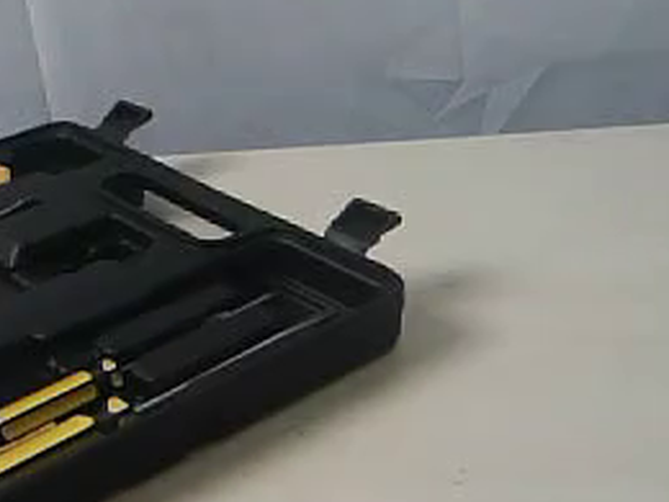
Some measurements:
### Tell me the distance between point column 122, row 73 and point column 469, row 418. Give it in m.
0.390

### point column 42, row 369 or point column 122, row 73 nearer to camera
point column 42, row 369

### is point column 302, row 382 further away than 0.8 metres from cam
Reply YES or NO.
NO

### Can you tell how far point column 469, row 418 is from the camera, in m?
0.470

### Which is farther out, point column 266, row 379 or point column 551, row 271?
point column 551, row 271

### How far does point column 21, row 75 lie from the point of view of this shot, in m?
0.777

### I'd like to know the distance between point column 42, row 369 and point column 266, row 379. Give it in m.
0.085

